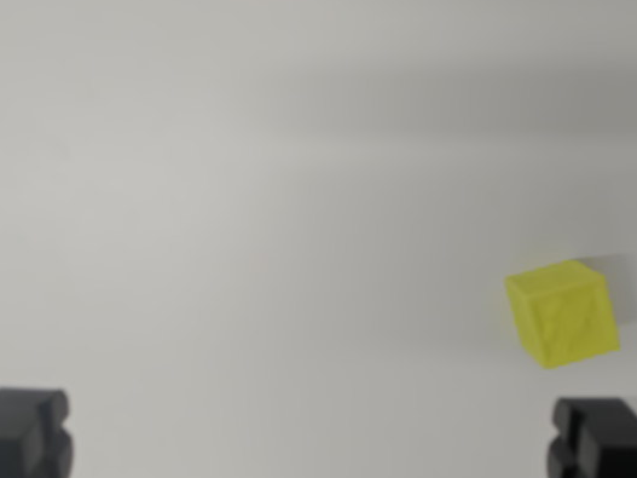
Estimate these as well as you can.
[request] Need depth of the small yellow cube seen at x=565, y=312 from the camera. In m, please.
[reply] Around 0.422 meters
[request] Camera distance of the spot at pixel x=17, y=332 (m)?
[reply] Around 0.486 meters
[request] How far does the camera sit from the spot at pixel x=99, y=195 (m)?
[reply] Around 0.464 meters
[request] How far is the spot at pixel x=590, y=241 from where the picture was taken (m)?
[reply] Around 0.460 meters
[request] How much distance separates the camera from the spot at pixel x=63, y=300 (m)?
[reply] Around 0.480 meters
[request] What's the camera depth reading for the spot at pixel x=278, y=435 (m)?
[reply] Around 0.497 meters
